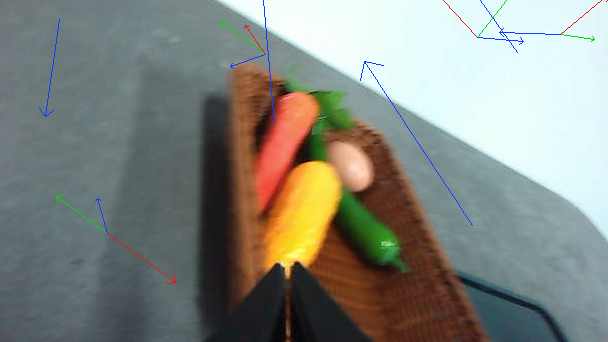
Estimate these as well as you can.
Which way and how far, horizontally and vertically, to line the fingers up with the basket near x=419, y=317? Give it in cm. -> right 10.0 centimeters, then down 16.7 centimeters
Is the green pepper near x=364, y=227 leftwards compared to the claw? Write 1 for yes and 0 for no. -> 0
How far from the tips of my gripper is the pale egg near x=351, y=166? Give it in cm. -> 33.9 centimeters
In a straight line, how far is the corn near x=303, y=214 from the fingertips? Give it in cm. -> 20.1 centimeters
